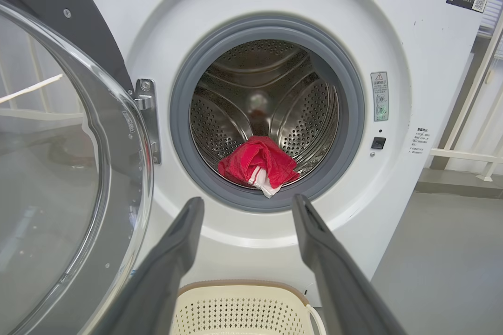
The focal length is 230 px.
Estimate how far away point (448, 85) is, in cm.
34.1
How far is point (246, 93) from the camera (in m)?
0.63
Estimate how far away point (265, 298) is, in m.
0.47
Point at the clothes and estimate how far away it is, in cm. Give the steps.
Location: (256, 162)
Edges: (240, 184), (282, 150)
Span in the image = sqrt((282 - 240)^2 + (184 - 150)^2) = 54 px
True span ≈ 12.4 cm
Depth = focal length * true span / span in the image = 230 * 12.4 / 54 = 52.8 cm
